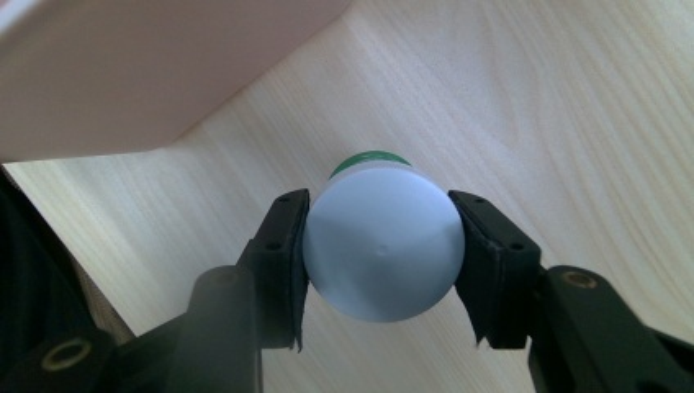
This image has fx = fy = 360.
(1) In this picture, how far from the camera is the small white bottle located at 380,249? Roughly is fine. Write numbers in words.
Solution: three inches
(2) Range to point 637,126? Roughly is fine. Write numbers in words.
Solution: seven inches
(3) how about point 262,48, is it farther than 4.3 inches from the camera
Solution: yes
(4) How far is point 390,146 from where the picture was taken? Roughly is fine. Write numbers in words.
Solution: seven inches
